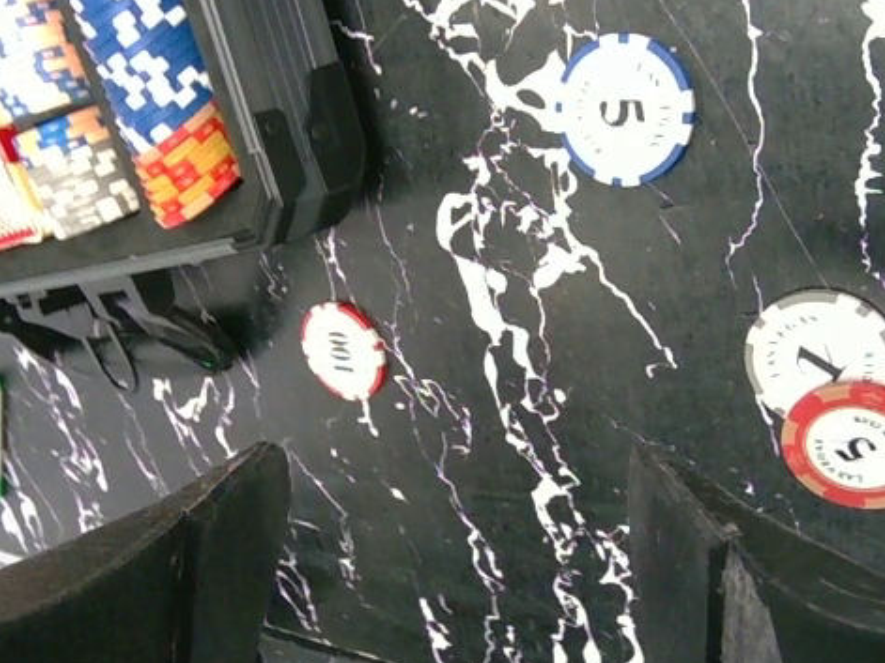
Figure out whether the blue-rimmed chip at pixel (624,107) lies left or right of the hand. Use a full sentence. In this image, the blue-rimmed chip at pixel (624,107) sits on the gripper's right.
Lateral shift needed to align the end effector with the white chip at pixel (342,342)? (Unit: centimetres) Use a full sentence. Seen from the wrist camera, the white chip at pixel (342,342) is offset from the fingertips by 4.9 centimetres left.
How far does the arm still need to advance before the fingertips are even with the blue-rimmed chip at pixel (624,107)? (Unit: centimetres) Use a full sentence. The blue-rimmed chip at pixel (624,107) lies ahead of the gripper tips, along the gripper axis, by 10.9 centimetres.
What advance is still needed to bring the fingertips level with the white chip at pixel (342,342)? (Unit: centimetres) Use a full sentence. The fingertips would draw level with the white chip at pixel (342,342) after a forward move of 12.6 centimetres.
